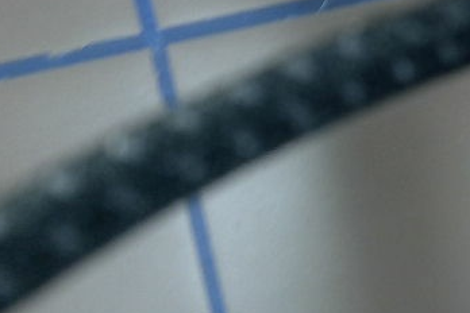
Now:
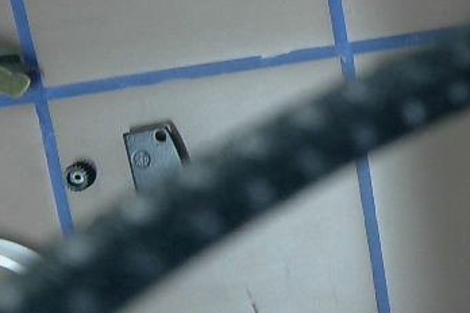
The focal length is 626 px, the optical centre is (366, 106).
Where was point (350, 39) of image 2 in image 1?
[161, 26]
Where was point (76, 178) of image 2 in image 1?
out of view
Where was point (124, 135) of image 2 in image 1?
out of view
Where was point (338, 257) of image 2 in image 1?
[170, 301]
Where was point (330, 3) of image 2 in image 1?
out of view
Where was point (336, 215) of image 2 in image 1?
[164, 249]
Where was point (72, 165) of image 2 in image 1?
out of view
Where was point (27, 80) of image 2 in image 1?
out of view
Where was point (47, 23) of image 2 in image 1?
out of view
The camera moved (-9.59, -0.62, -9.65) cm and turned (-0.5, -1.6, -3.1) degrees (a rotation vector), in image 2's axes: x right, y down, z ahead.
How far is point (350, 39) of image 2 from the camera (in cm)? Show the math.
In image 1: (161, 26)
Lens distortion: small
Without the rotation = (161, 26) rotated by (0.5, 1.6, 3.1) degrees = (185, 11)
Shift in x = 185 − 350 = -165 px
Pixels from centre = 185 − 366 = -181 px
Depth = (focal length × move right − pixels from centre × move ahead) / shift = (626 × (-9.59) − (-181) × (-9.65)) / (-165) = (-6003.34 − 1746.65) / (-165) = -7749.99 / (-165) = 47.0 cm
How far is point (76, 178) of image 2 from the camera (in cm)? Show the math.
In image 1: out of view, so can't triangulate
Depth by eye ≈ 48.6 cm
